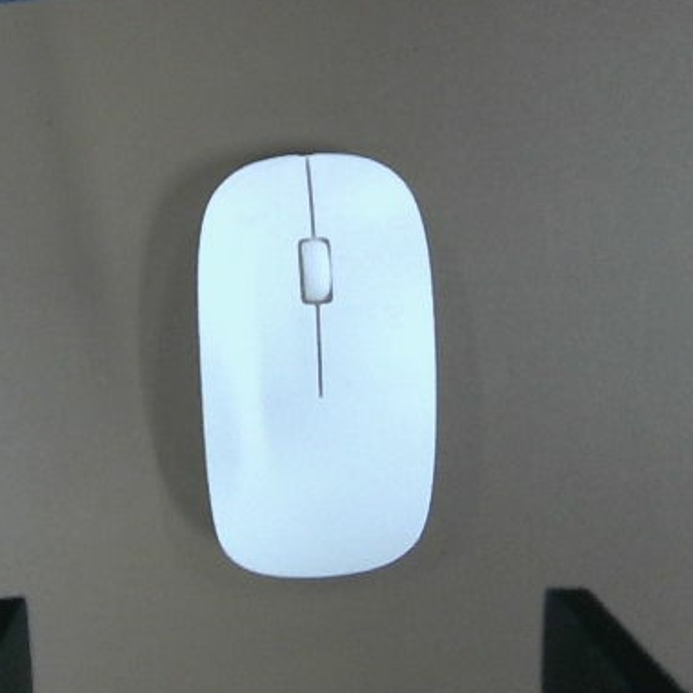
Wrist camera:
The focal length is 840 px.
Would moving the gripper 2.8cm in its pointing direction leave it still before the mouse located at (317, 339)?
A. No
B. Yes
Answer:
B
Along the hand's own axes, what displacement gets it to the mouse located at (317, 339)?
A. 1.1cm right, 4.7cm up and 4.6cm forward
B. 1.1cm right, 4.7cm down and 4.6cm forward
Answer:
A
